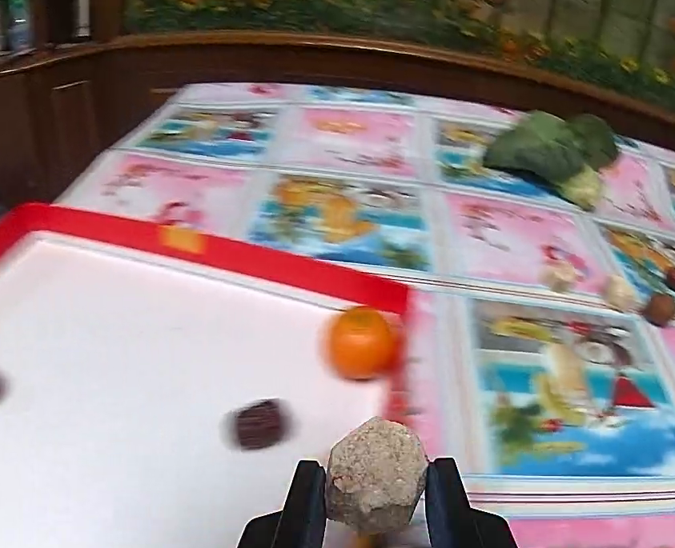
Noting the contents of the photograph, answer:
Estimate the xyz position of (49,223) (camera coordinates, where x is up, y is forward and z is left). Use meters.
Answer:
(0.044, 0.321, 0.207)

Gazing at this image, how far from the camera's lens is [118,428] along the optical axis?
20.8 centimetres

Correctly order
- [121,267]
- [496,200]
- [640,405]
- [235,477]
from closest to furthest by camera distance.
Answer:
1. [235,477]
2. [640,405]
3. [121,267]
4. [496,200]

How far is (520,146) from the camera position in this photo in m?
0.48

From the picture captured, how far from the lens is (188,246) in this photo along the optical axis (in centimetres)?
30.0

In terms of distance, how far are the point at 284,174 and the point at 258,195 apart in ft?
0.15

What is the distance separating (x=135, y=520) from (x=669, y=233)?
550 mm

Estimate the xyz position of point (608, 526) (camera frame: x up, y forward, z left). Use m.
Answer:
(-0.110, 0.182, -0.123)

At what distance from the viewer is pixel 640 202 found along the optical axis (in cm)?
50.8

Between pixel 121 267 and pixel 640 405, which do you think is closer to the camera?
pixel 640 405

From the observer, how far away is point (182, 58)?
125.7 centimetres

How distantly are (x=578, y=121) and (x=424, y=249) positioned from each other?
0.26 m

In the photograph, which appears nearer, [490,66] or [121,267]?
[121,267]

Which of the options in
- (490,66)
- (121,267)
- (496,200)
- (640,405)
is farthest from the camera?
(490,66)

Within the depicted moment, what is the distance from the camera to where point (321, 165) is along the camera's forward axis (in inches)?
18.70

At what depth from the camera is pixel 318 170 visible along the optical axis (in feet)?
1.52

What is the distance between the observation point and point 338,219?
397mm

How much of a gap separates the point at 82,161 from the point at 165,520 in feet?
5.05

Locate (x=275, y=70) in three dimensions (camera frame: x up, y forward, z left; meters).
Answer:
(0.542, 1.256, 0.169)

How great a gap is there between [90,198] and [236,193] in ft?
0.42

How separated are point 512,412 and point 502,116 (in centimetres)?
47.1

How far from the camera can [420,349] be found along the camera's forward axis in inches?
11.07

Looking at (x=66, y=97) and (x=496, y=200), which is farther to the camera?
(x=66, y=97)
